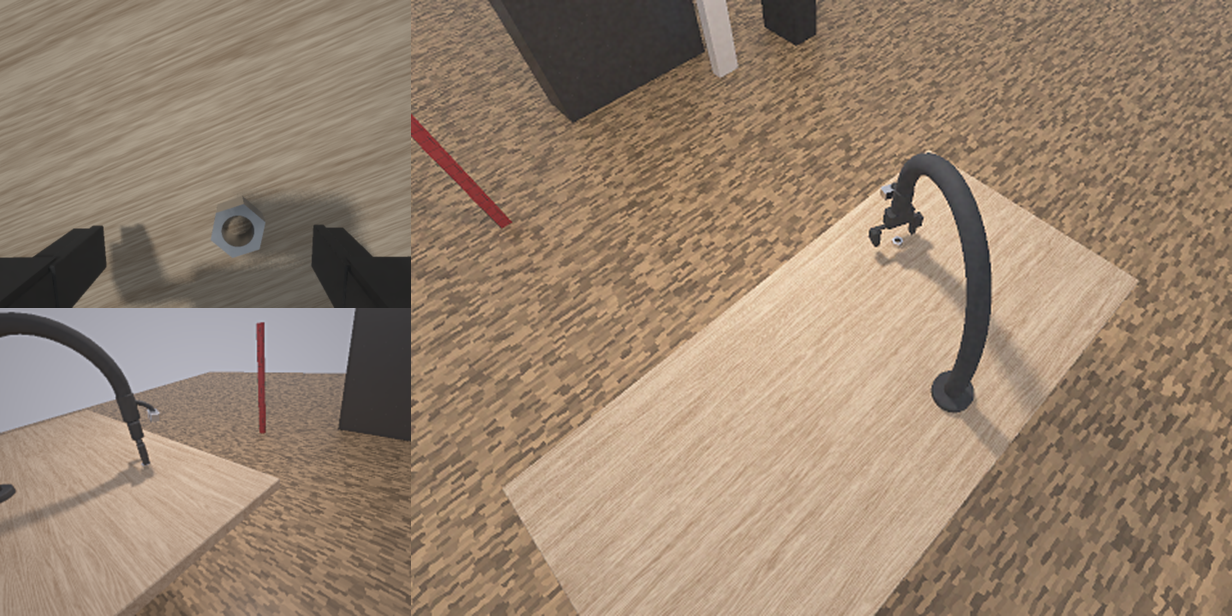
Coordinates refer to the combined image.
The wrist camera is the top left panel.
**Question:** what is distance of the nut near (238, 240) to the camera
(1) 128 mm (2) 267 mm (3) 560 mm
**Answer:** (1) 128 mm

**Question:** what is distance of pixel (275, 206) to the camera
(1) 34 mm (2) 17 mm (3) 66 mm (4) 130 mm
**Answer:** (4) 130 mm

**Question:** what is distance of pixel (328, 176) to the camera
(1) 193 mm (2) 462 mm (3) 299 mm (4) 125 mm
**Answer:** (4) 125 mm

**Question:** what is distance of pixel (323, 307) to the camera
(1) 135 mm (2) 515 mm (3) 263 mm
**Answer:** (1) 135 mm

**Question:** what is distance of pixel (145, 239) to the camera
(1) 141 mm (2) 73 mm
**Answer:** (1) 141 mm

**Question:** what is distance of pixel (131, 237) to the camera
(1) 244 mm (2) 421 mm (3) 142 mm
**Answer:** (3) 142 mm

**Question:** How far does pixel (238, 132) lie from the point of view of this shot?
(1) 127 mm (2) 461 mm (3) 67 mm (4) 242 mm
**Answer:** (1) 127 mm

**Question:** Let me know the depth of pixel (16, 183).
(1) 75 mm (2) 39 mm (3) 145 mm
**Answer:** (3) 145 mm

